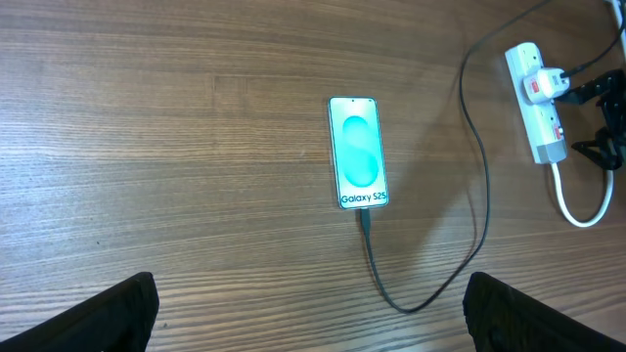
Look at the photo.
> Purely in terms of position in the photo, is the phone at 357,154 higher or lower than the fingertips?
In the photo, the phone at 357,154 appears higher than the fingertips.
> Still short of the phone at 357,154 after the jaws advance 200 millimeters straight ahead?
yes
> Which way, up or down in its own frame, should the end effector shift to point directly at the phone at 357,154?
It's down.
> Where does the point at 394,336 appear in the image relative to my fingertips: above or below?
In the image, the point at 394,336 is below the fingertips.
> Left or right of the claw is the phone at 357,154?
It's right for the phone at 357,154.
